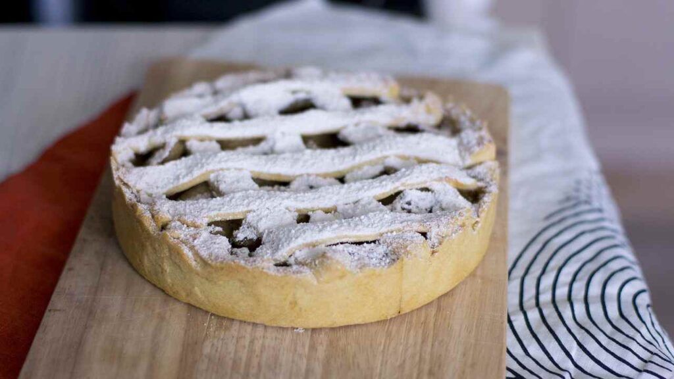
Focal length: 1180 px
Question: Give me a length estimate for the sugar-coated crust at column 326, row 200.
Answer: My estimate is 225 mm.

